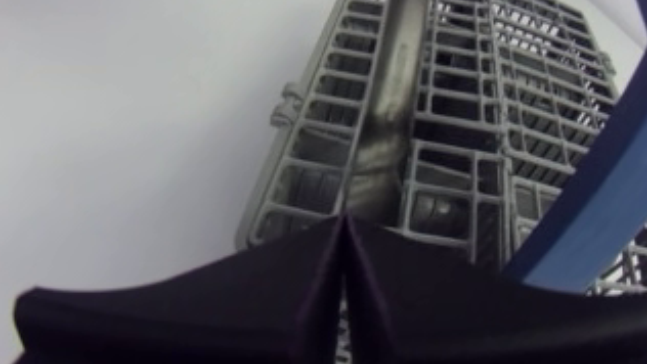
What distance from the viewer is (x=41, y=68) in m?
0.301

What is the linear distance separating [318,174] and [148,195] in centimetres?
15.1

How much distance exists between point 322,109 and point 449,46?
0.070 metres

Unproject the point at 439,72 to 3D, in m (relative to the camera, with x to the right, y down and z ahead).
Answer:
(0.045, -0.042, 0.172)

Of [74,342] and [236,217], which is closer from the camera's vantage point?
[74,342]

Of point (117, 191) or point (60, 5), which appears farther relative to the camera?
point (60, 5)

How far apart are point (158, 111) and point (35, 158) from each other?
91 mm

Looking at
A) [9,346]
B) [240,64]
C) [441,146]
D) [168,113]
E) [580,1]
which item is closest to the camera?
[441,146]

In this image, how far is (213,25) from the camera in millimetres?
366

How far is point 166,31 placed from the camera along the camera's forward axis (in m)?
0.352

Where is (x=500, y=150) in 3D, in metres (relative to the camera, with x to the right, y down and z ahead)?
(0.060, -0.010, 0.149)

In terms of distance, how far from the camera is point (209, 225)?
10.09 inches

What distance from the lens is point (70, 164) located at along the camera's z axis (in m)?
0.260

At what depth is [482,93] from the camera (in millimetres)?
164

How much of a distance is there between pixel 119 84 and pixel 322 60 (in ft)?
0.666

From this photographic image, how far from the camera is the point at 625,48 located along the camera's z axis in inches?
19.37

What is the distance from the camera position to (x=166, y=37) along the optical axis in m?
0.348
